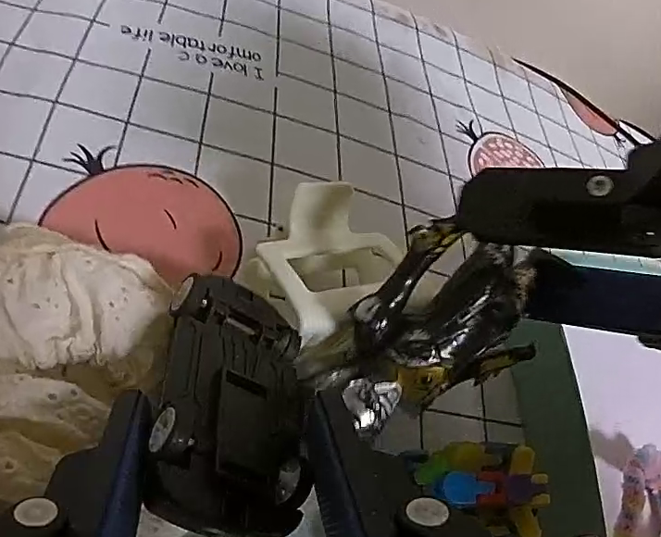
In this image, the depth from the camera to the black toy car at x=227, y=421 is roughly 0.114 metres.
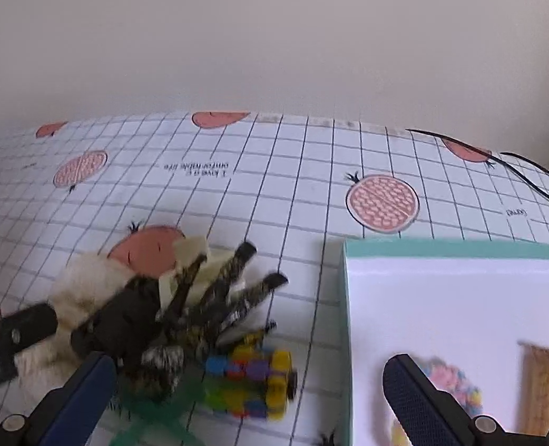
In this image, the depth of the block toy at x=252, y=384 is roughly 0.139 metres.
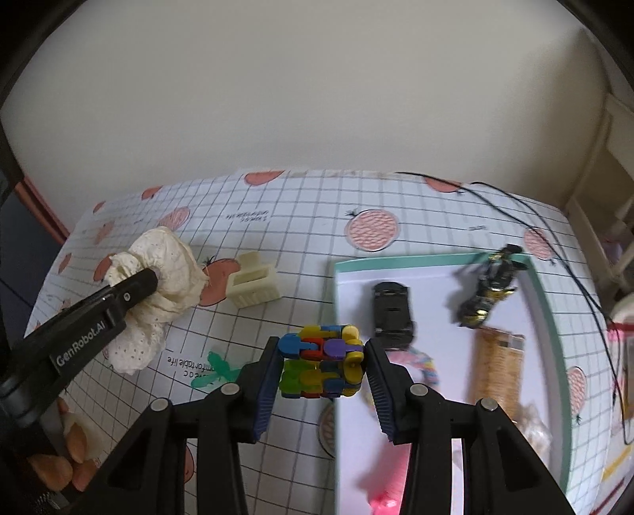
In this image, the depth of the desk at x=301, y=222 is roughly 0.304 metres.
